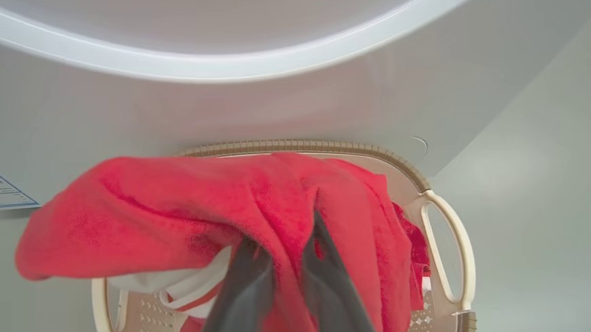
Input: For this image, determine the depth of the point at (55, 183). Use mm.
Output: 315 millimeters
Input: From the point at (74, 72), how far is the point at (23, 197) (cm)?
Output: 20.5 centimeters
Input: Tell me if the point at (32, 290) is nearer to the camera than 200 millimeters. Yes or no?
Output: no
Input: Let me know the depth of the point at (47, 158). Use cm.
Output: 28.4 centimeters
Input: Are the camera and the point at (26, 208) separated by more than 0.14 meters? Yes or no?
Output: yes
